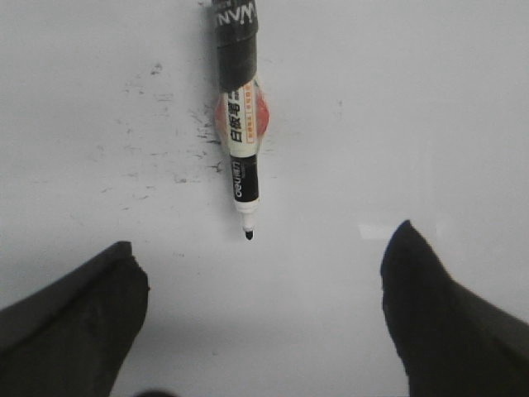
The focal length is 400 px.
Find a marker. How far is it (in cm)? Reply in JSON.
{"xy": [241, 112], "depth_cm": 20.4}
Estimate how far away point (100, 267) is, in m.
0.096
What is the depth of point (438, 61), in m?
0.218
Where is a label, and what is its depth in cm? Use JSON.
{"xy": [243, 167], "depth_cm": 21.8}
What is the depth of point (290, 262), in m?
0.281
